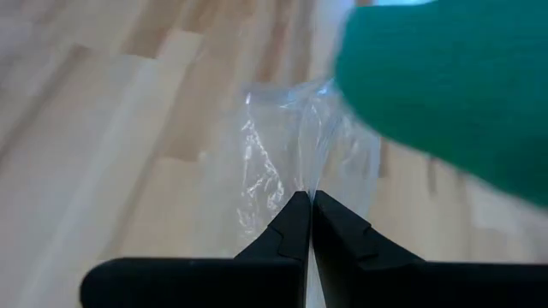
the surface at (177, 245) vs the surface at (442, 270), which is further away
The surface at (177, 245)
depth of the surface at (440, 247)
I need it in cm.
Approx. 26.4 cm
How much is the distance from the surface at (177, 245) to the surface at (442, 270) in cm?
Approx. 22.6 cm
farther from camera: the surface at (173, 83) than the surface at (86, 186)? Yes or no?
Yes
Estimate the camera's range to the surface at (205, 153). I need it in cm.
Approx. 26.7 cm
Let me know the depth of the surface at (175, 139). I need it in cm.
Approx. 26.9 cm
